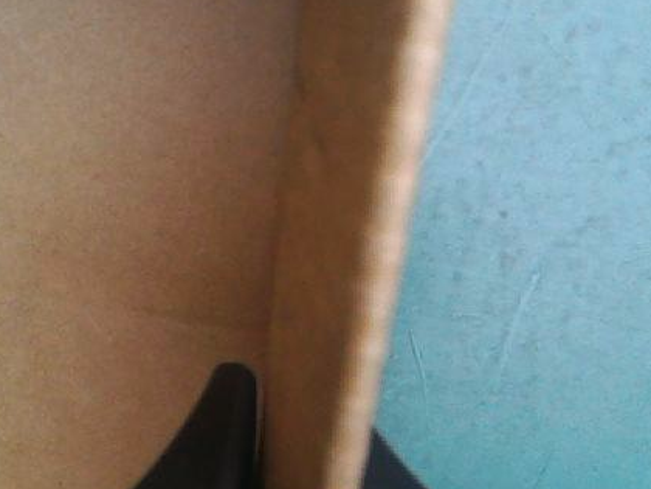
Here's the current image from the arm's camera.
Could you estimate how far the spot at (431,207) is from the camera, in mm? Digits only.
203

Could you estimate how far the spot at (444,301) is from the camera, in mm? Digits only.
207

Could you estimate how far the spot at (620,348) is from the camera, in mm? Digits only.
211

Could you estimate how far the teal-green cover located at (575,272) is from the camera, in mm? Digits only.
208

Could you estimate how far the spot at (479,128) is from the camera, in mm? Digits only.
200

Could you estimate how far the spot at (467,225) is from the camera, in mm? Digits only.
204

